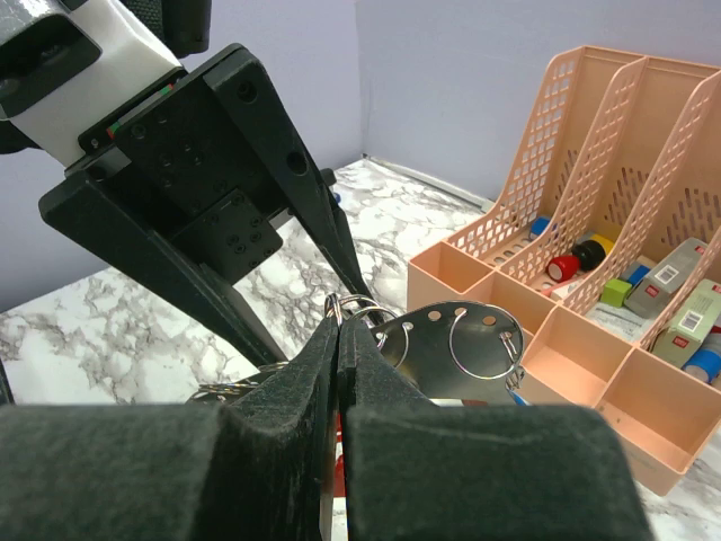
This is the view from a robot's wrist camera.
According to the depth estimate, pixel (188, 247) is 19.6 centimeters from the camera.
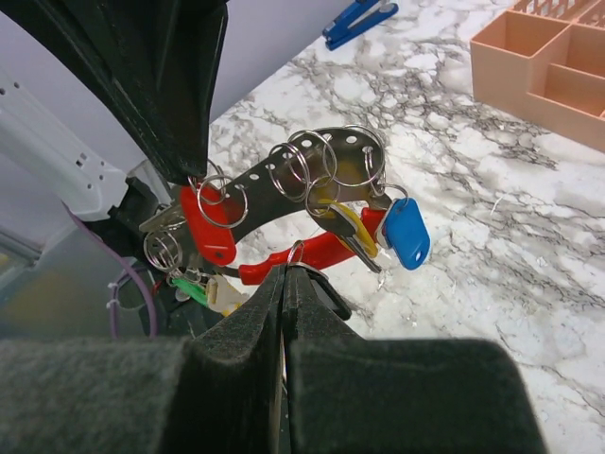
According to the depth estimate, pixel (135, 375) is 3.2 centimeters from the camera.
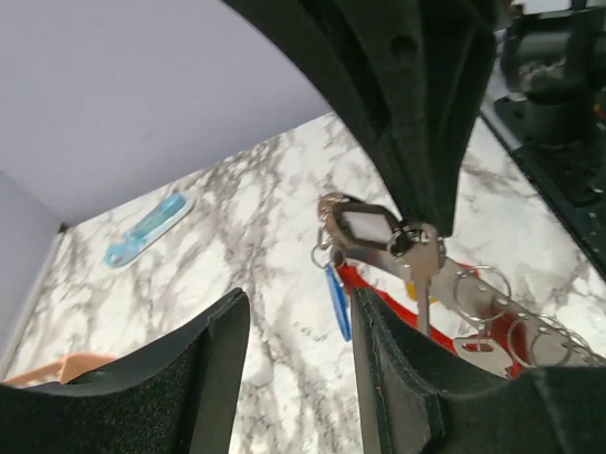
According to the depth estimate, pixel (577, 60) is 34.7 centimeters from the camera.
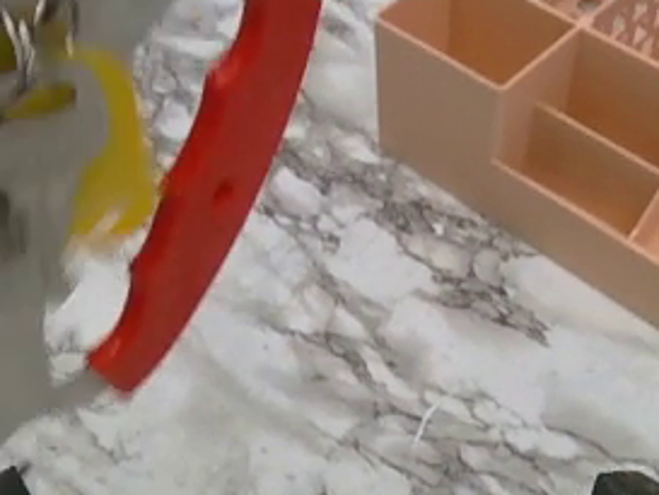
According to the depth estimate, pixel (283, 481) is 42.5 centimeters from the camera.
